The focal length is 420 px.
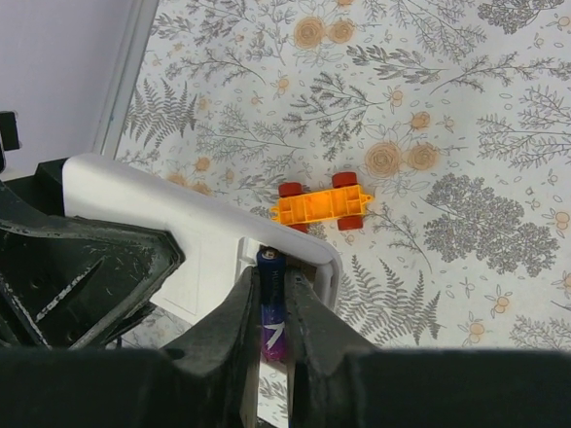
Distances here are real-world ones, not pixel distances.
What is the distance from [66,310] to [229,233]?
91mm

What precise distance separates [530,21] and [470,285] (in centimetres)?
26.7

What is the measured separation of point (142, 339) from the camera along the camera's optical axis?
0.58m

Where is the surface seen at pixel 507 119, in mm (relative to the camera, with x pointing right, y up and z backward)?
(220, 94, -422)

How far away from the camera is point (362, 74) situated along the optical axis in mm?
481

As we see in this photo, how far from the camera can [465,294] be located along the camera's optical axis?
42.5 cm

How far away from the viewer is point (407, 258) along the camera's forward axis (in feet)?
1.47

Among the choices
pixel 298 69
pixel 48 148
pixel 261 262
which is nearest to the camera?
pixel 261 262

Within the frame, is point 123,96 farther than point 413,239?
Yes

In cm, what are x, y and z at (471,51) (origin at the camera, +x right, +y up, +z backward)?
(19.1, 16.8, -43.9)

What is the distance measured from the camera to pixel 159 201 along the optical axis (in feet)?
0.52

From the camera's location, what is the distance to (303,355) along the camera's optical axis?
76 mm

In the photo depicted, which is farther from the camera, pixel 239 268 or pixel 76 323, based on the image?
pixel 76 323

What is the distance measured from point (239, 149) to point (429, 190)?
234 mm

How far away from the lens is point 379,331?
1.491 feet

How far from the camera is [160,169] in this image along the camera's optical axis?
581 mm

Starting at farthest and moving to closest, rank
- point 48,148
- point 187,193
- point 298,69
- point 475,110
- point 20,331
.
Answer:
point 48,148
point 298,69
point 475,110
point 20,331
point 187,193

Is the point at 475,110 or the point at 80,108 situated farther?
the point at 80,108

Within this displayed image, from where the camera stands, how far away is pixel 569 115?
1.320ft

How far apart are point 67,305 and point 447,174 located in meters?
0.38

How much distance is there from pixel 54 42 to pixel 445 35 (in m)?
0.51

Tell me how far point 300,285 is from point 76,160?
0.392 ft

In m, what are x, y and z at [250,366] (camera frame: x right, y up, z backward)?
(-0.008, -0.035, -0.096)
